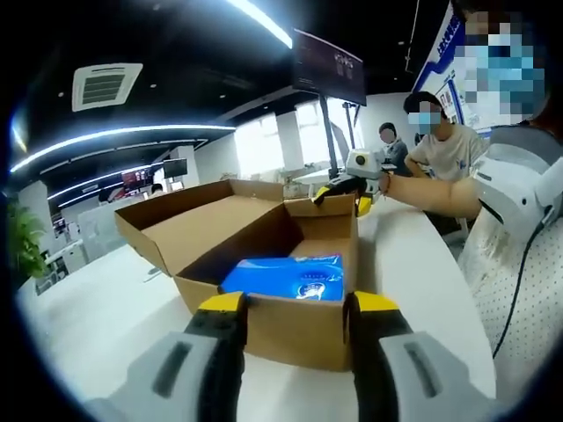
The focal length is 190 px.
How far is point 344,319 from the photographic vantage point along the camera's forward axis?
91 millimetres

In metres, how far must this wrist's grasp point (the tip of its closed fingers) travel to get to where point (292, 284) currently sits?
0.037

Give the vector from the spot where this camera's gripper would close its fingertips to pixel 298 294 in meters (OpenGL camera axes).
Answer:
(0.006, -0.017, -0.021)

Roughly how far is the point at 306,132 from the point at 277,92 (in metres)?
1.328

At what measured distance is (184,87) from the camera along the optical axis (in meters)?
2.182

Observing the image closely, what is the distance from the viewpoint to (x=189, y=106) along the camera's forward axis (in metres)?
2.934

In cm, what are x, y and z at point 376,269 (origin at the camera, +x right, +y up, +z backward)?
(12.2, -8.3, -24.8)

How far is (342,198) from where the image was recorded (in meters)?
0.356

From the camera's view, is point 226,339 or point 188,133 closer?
point 226,339

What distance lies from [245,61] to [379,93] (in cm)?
332.8

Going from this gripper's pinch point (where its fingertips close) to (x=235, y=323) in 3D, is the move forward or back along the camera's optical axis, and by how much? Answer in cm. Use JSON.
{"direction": "back", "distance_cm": 4.9}

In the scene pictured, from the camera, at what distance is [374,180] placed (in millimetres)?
380

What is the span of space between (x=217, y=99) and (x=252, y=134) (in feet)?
5.961

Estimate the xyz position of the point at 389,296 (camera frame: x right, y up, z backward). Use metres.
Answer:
(0.114, -0.100, -0.187)

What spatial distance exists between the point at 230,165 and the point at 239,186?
17.229ft

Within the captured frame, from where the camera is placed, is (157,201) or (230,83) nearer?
(157,201)

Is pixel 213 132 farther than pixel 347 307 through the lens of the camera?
Yes

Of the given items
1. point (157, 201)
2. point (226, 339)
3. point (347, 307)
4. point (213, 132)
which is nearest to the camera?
point (226, 339)

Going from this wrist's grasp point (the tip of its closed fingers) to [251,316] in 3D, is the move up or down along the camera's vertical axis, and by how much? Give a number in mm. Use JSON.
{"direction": "down", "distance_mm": 21}

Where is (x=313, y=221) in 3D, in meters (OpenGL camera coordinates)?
(0.039, -0.017, -0.381)

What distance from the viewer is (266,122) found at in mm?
4706

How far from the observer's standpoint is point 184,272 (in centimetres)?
14.3

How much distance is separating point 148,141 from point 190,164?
171.2 centimetres

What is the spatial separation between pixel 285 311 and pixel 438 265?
0.243m

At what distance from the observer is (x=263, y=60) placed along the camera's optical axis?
7.321 feet

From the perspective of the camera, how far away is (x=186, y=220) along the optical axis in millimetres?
261

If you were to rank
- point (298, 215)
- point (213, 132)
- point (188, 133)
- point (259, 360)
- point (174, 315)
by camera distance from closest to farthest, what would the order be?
point (259, 360), point (174, 315), point (298, 215), point (188, 133), point (213, 132)
